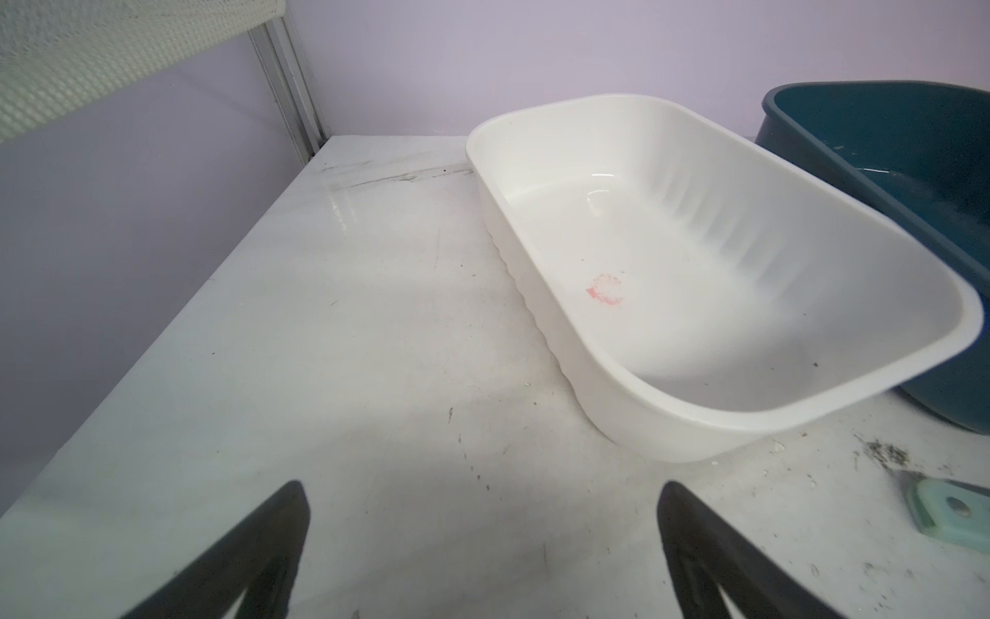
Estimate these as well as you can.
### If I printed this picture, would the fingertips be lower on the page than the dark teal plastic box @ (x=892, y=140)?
Yes.

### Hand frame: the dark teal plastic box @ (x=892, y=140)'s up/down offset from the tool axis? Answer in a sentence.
That's 7.4 centimeters up, gripper frame.

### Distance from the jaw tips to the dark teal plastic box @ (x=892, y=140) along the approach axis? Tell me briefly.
22.8 centimeters forward.

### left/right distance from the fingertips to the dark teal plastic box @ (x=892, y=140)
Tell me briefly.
Best guess: 31.1 centimeters right.

